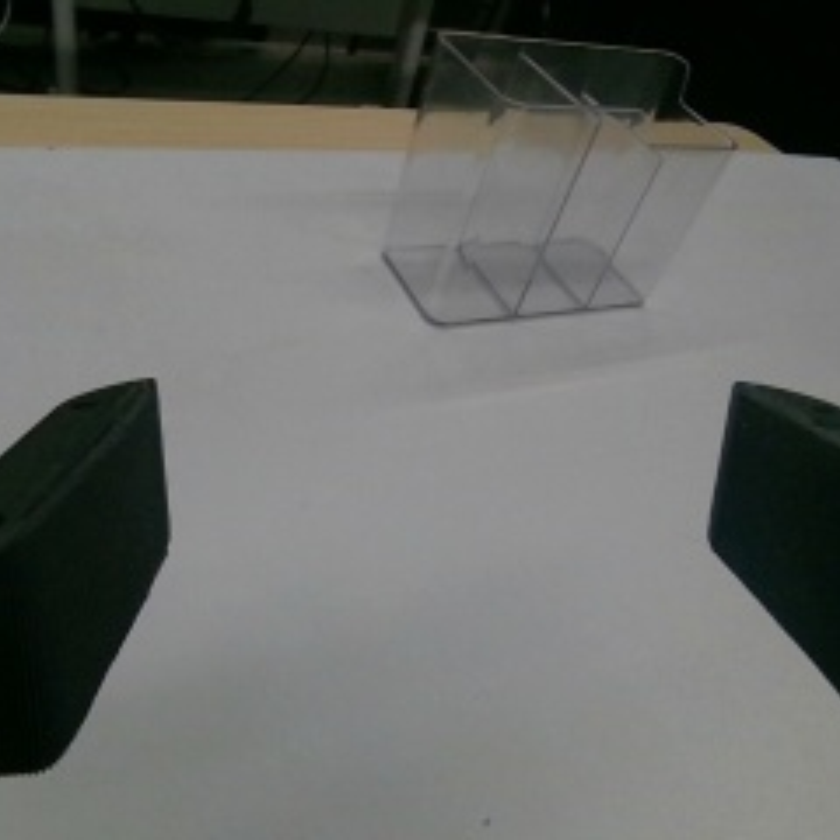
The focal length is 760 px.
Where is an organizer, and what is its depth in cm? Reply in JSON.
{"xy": [565, 162], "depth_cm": 28.9}
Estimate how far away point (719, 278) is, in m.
0.424
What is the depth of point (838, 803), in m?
0.218
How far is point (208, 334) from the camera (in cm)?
29.5
